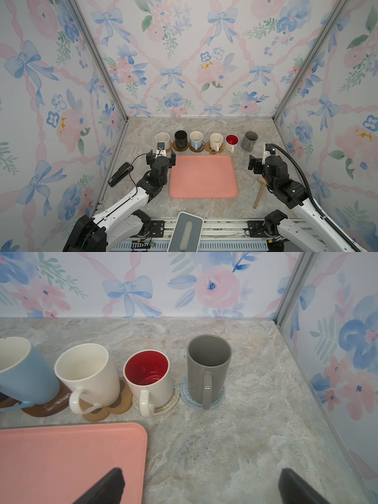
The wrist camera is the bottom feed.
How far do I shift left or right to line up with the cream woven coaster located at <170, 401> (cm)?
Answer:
7.6 to the left
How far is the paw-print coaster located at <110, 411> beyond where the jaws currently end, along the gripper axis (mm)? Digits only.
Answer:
225
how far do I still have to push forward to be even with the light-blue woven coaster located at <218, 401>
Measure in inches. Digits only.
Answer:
10.3
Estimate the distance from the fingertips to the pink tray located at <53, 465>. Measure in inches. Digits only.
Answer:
13.0
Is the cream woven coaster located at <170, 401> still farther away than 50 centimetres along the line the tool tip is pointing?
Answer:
No
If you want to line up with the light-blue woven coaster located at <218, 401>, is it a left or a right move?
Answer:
right
